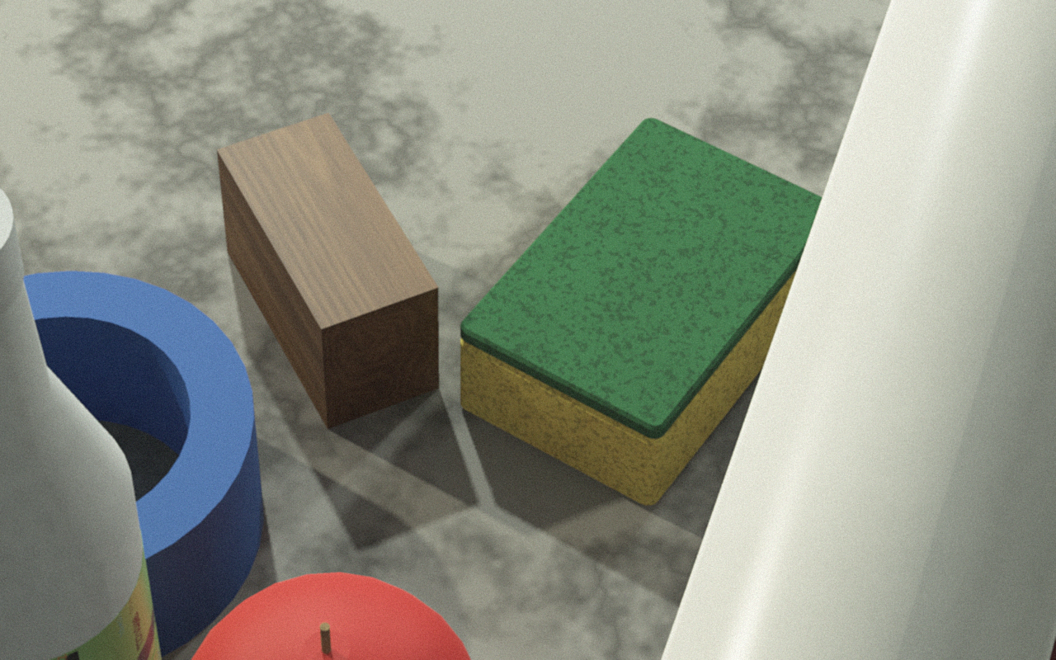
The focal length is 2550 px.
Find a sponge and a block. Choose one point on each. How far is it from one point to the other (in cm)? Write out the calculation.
Sponge: at (638, 310), depth ~ 75.2 cm
Block: at (330, 270), depth ~ 74.9 cm
Offset in the image plane ~ 9.2 cm
Depth offset = 75.2 - 74.9 = 0.3 cm
Distance = sqrt(offset in the image plane**2 + depth offset**2) = sqrt(9.2**2 + 0.3**2) = 9.2 cm
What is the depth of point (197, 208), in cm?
82.8
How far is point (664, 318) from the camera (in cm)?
75.1
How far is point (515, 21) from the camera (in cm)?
88.9
